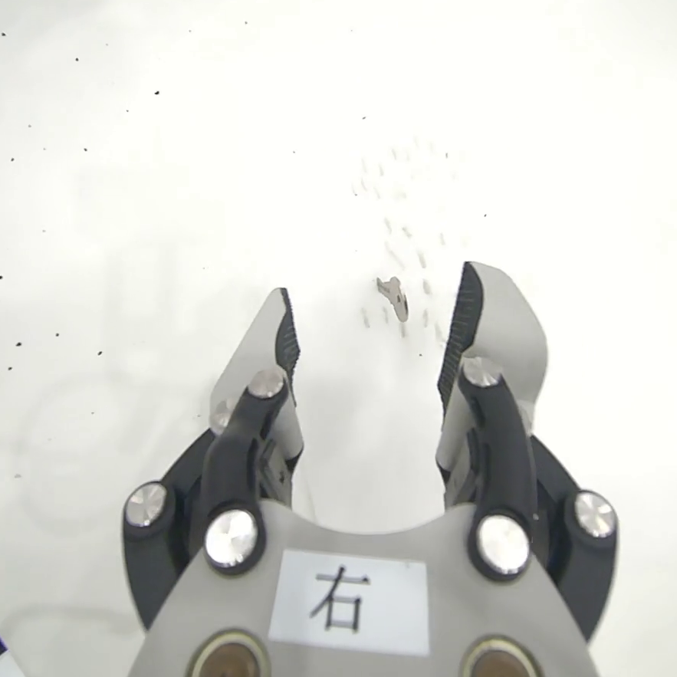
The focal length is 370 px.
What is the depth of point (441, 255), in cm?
17.9
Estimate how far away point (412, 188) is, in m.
0.186
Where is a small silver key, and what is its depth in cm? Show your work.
Position in the image: (391, 288)
Opposite edges: (387, 281), (406, 320)
Apparent span = √((406 - 387)² + (320 - 281)²) = 43 px
True span ≈ 2.0 cm
Distance from the camera = focal length · true span / apparent span = 370 · 2.0 / 43 = 17.2 cm
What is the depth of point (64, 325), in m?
0.160
